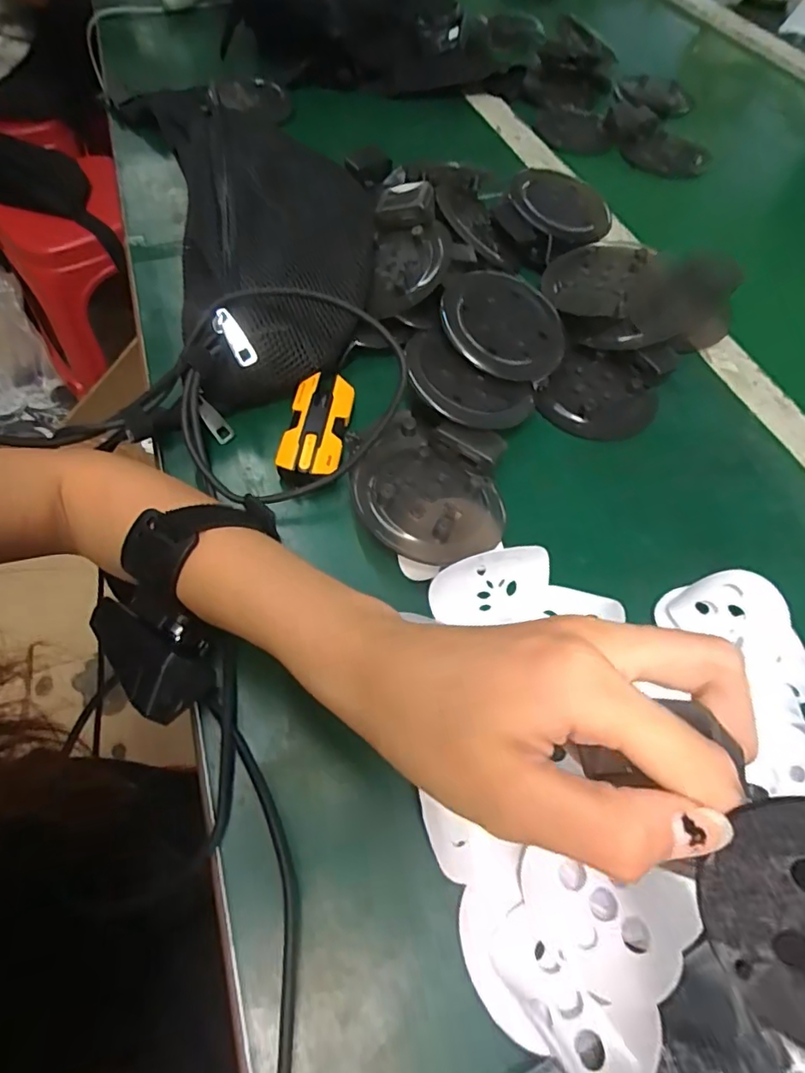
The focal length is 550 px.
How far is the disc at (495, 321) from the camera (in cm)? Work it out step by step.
Edge pixels: (443, 328), (563, 328)
Physical span ≈ 8.1 cm
Span in pixels = 563 - 443 = 120 px
Depth = focal length * physical span / span in pixels = 550 * 8.1 / 120 = 37.1 cm
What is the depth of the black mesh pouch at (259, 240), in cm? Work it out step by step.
Edge pixels: (192, 90), (287, 397)
Physical span ≈ 23.5 cm
Span in pixels = sqrt((287 - 192)^2 + (397 - 90)^2) = 321 px
Depth = focal length * physical span / span in pixels = 550 * 23.5 / 321 = 40.3 cm
